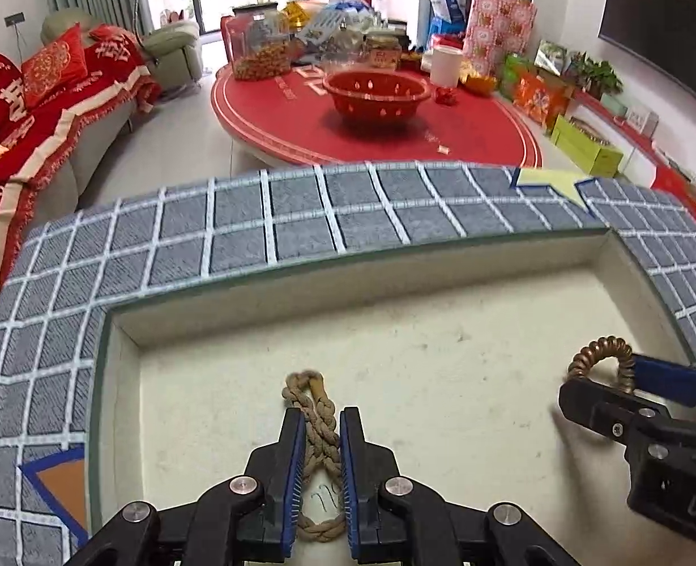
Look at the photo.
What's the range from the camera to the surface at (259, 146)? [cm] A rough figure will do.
52 cm.

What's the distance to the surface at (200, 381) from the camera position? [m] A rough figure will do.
0.14 m.

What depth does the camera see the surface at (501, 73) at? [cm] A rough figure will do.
194 cm.

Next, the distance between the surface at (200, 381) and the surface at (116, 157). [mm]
1810 mm.

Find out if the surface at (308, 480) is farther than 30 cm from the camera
No.

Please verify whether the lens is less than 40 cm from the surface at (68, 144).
No.

